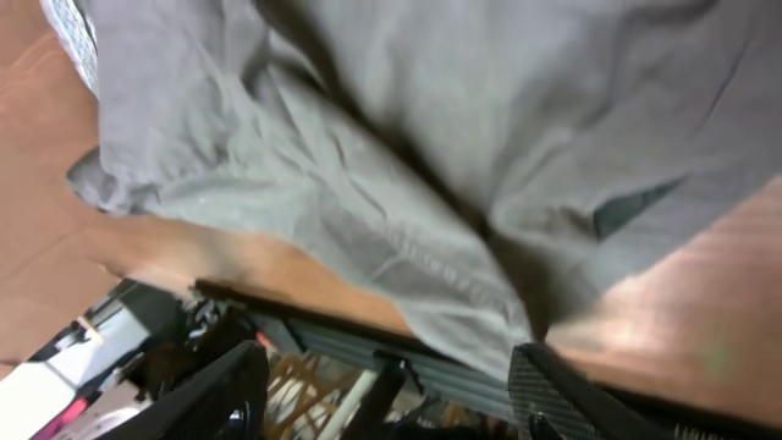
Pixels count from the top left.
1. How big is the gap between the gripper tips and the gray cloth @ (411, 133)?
Close to 5.4 inches.
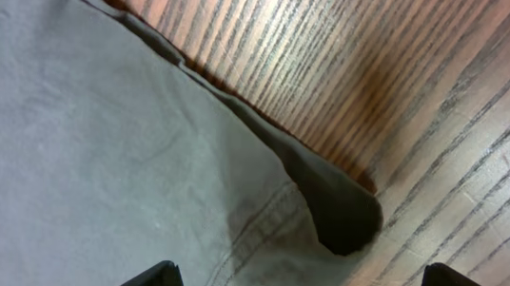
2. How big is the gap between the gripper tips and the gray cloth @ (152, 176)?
Close to 3.3 inches.
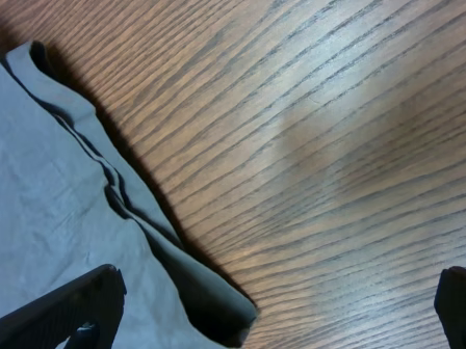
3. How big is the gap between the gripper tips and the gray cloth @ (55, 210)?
Close to 9.2 inches.
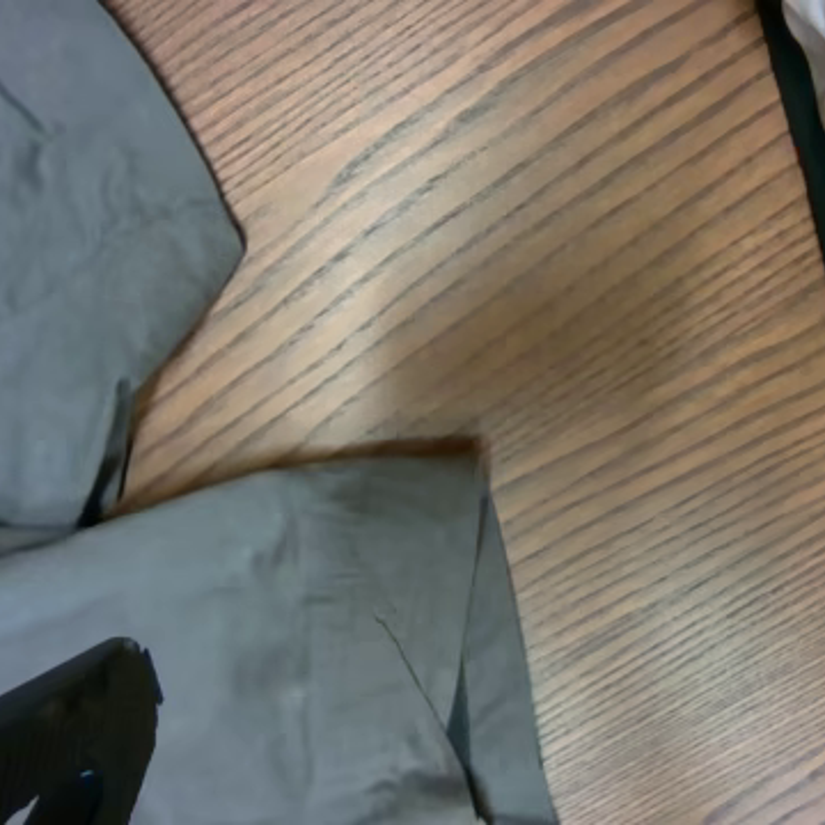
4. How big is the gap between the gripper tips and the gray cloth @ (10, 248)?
Close to 9.3 inches.
